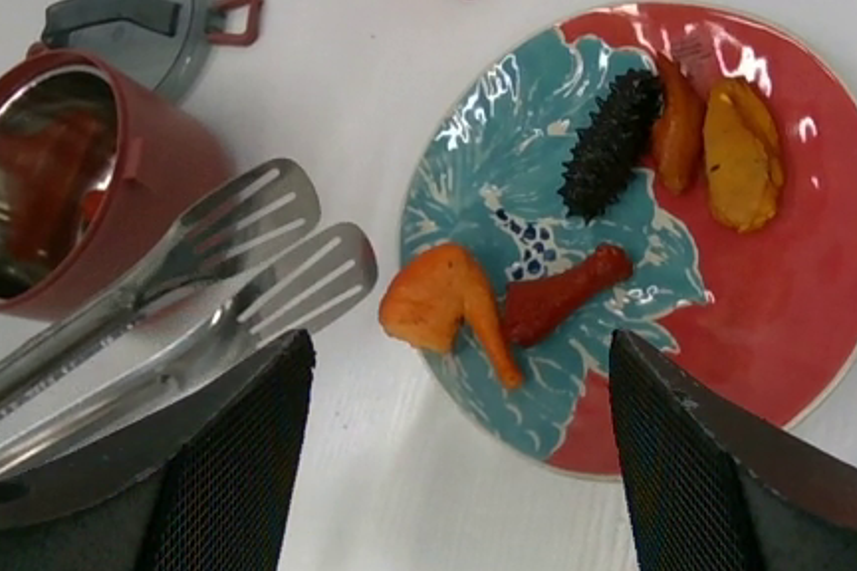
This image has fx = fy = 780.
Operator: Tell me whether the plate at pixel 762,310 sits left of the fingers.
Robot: no
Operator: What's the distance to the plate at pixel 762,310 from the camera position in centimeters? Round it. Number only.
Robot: 31
